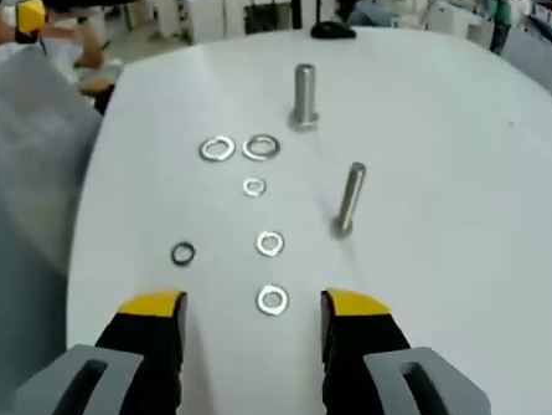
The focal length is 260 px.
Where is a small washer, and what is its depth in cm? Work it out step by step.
Position in the image: (262, 139)
Endpoints: (243, 147), (279, 147)
Size in the image = 279 − 243 = 36 px
Actual size ≈ 3.4 cm
Depth = focal length × actual size / size in the image = 260 × 3.4 / 36 = 24.6 cm
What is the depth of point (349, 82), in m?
0.331
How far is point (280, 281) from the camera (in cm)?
15.3
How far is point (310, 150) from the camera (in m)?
0.236
